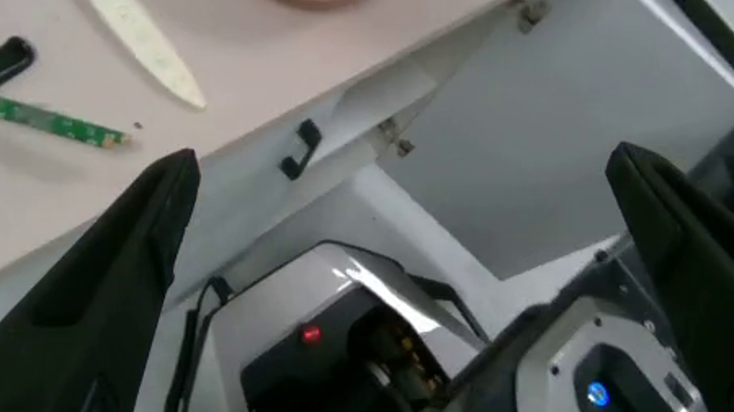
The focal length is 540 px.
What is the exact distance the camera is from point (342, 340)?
0.934 meters

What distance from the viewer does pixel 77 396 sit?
73mm

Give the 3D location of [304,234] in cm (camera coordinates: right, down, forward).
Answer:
(-13.3, 6.1, 115.5)

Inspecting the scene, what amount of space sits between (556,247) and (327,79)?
0.757 meters

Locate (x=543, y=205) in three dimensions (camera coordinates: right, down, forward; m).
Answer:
(0.320, -0.001, 0.967)

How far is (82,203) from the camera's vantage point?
30.5 centimetres

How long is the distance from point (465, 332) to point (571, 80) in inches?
19.82

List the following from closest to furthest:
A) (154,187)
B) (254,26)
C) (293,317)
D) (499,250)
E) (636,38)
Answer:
(154,187) < (254,26) < (636,38) < (293,317) < (499,250)

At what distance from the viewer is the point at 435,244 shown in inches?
50.43

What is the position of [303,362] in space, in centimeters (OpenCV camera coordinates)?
(-10.6, 26.1, 89.9)

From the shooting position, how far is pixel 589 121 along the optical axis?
0.795 meters

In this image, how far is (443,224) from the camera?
1191mm

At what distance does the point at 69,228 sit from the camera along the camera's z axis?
29.8cm

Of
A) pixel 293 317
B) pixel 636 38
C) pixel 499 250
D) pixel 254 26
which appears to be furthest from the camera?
pixel 499 250

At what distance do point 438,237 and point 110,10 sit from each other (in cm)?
102.2

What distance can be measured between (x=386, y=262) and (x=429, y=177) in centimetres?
20.9

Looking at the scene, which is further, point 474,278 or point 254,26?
point 474,278

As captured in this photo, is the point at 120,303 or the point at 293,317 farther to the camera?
the point at 293,317

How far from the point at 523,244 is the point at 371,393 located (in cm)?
41.7

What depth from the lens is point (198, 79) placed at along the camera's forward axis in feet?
1.178

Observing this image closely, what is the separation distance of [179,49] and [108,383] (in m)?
0.321

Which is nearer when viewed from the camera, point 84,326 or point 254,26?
point 84,326

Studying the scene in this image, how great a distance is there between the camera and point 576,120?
807mm
